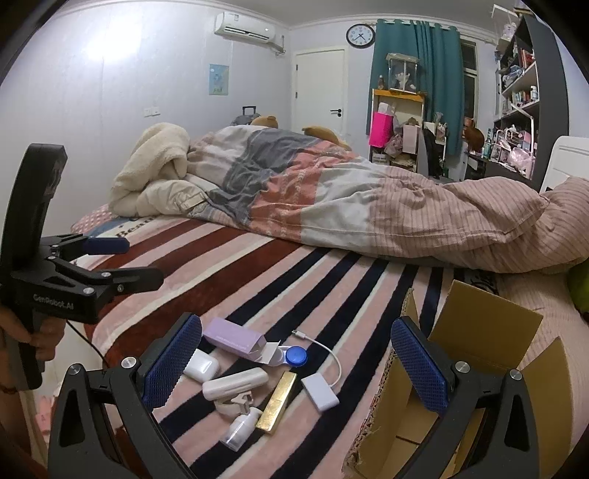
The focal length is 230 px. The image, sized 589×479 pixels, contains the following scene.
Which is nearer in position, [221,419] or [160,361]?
[160,361]

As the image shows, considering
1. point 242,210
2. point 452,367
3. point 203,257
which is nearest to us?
point 452,367

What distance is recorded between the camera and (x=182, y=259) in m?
0.471

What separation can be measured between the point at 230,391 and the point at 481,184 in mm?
629

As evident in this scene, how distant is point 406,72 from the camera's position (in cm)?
168.6

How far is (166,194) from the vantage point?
61.5cm

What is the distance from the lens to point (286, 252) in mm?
517

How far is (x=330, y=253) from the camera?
0.523 metres

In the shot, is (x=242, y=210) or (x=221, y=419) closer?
(x=221, y=419)

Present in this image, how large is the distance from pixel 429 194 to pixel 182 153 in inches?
29.25

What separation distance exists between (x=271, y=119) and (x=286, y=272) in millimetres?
623

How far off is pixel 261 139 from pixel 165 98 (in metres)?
1.840

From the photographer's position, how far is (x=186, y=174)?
71.1 centimetres

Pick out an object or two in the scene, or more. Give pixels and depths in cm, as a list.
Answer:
- white adapter [319, 392]: 23.5 cm

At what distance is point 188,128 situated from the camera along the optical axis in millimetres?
1932

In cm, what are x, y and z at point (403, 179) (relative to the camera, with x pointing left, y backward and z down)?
(-32.8, -59.9, -21.5)

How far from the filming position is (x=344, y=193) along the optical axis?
0.518 metres

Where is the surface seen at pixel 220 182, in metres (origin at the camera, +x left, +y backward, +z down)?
(0.236, -0.681, -0.222)
